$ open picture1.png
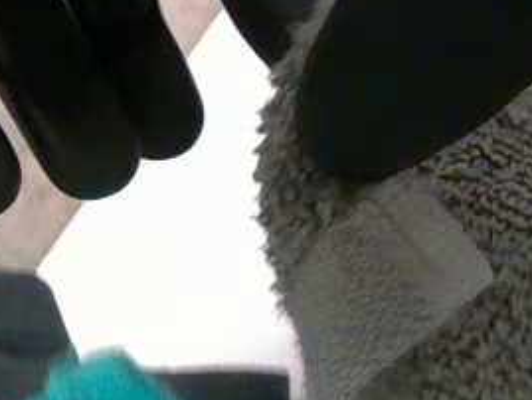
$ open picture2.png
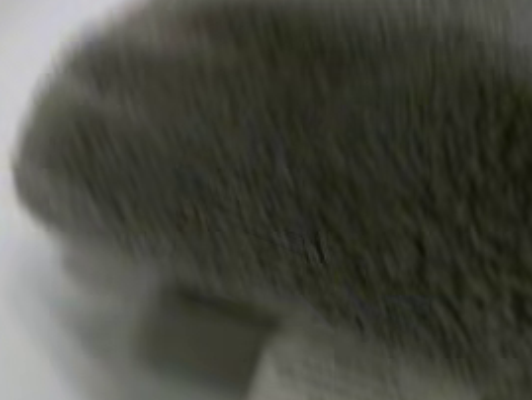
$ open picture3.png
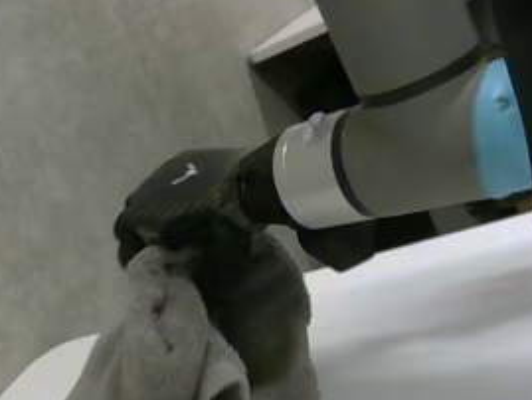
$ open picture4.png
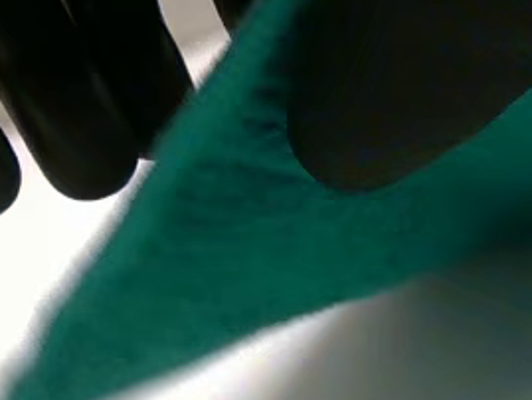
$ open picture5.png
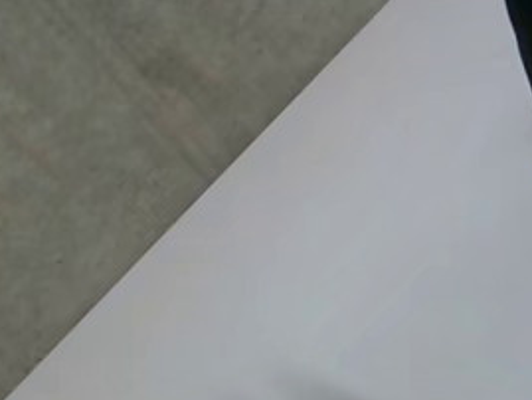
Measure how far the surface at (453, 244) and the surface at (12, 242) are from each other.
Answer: 39.5 centimeters
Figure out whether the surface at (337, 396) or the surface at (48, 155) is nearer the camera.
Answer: the surface at (337, 396)
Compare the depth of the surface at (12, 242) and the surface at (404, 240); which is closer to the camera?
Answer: the surface at (404, 240)
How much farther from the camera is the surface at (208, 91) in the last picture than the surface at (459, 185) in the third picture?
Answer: 30.6 centimeters
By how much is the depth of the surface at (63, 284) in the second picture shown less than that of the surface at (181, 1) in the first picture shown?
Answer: 30.6 centimeters
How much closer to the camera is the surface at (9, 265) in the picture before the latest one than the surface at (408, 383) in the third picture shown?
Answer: 15.6 centimeters
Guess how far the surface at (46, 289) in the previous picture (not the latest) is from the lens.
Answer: 33.8 centimeters
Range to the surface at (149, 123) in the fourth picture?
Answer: 14.2 centimeters
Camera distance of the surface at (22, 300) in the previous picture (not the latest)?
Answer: 33.5 centimeters
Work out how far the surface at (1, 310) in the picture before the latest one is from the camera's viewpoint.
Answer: 33.1 centimeters
